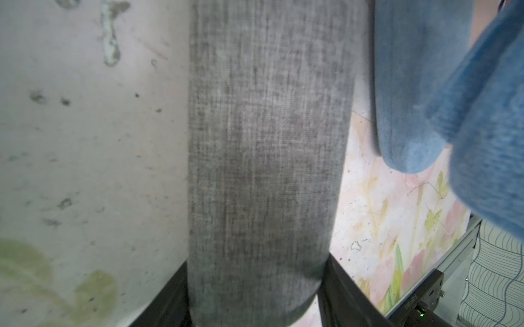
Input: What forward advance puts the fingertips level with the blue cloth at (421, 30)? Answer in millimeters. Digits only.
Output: 55
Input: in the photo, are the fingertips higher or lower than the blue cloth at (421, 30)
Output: lower
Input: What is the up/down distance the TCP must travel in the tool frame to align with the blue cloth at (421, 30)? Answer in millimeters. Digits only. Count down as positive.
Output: -102
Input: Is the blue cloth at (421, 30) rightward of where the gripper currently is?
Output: yes
